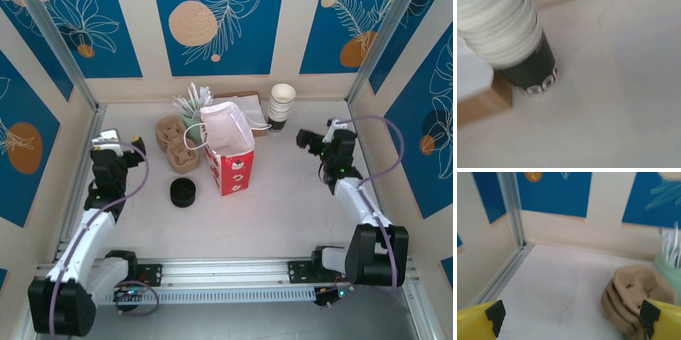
By how much should the gripper move forward to bring its tips level with the dark bottom cup at (532, 68)?
(a) 34 cm
(b) 102 cm
(c) 59 cm
(d) 19 cm
d

Compared with the jaws, is the dark bottom cup at (532, 68) on the left or the right?
(a) left
(b) right
a

